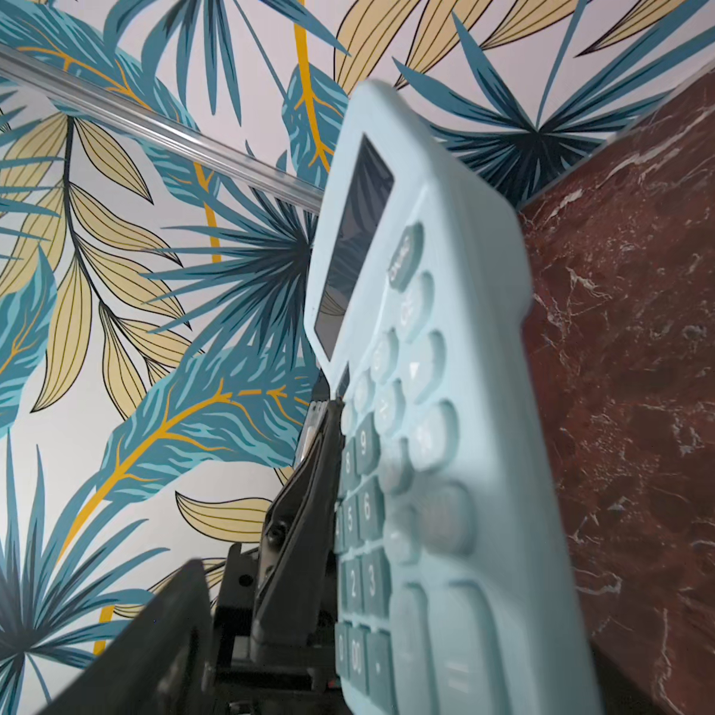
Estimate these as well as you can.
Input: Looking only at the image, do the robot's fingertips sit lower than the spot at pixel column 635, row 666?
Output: no
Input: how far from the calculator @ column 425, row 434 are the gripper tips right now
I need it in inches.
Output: 1.9 in
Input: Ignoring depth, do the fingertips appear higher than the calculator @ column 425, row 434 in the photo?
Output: no
